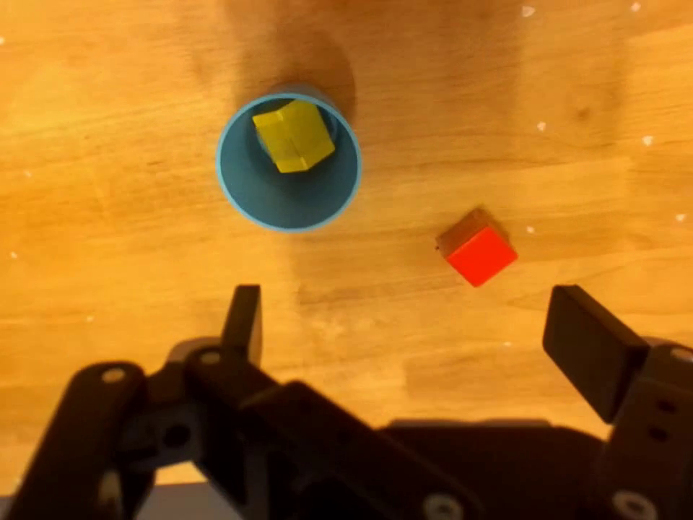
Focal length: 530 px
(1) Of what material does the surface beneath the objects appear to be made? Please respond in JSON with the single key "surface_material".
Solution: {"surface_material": "wood"}
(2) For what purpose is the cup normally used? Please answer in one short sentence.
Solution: It is normally used for holding beverages.
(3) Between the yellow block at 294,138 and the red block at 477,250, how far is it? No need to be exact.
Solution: Somewhere around 15 cm.
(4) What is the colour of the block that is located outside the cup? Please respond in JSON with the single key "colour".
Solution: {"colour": "red"}
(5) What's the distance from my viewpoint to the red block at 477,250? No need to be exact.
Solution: Depth: 37 cm.
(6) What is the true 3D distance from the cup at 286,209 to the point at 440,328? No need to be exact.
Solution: The distance is about 19 cm.
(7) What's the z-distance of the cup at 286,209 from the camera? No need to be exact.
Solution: The depth is 32 cm.
